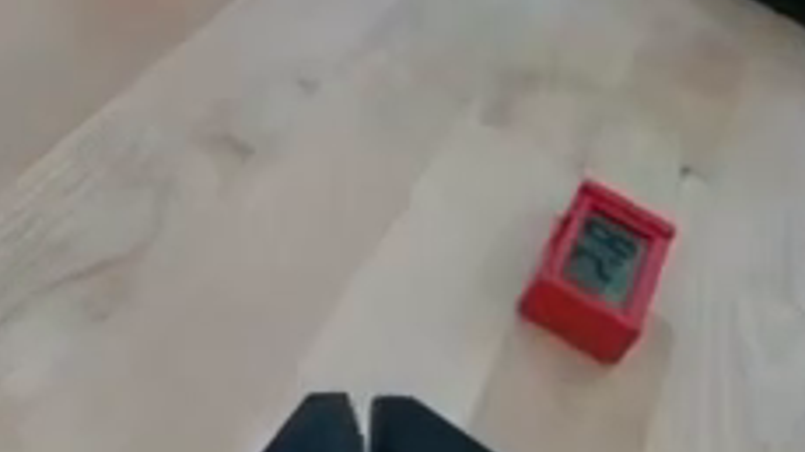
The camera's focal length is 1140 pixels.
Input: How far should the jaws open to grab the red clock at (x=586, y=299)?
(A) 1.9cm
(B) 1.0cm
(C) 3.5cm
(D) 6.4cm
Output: C
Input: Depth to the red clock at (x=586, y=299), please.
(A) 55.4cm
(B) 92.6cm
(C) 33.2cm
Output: C
